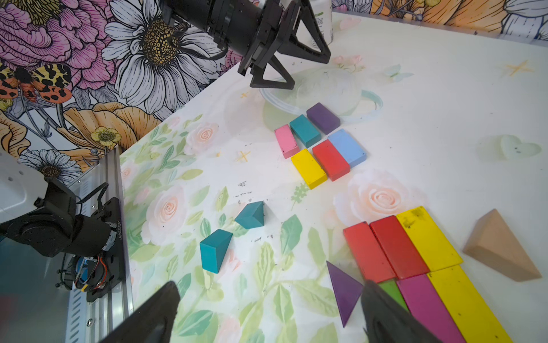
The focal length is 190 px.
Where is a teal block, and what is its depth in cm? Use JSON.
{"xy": [214, 245], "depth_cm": 26.9}
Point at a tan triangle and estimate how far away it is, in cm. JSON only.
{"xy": [493, 245], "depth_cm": 17.1}
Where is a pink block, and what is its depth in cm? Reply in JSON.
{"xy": [427, 307], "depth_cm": 17.7}
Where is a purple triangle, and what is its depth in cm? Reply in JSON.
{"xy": [347, 286], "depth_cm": 19.3}
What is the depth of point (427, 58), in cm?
33.5
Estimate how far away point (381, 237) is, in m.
0.215
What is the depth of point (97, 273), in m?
0.338
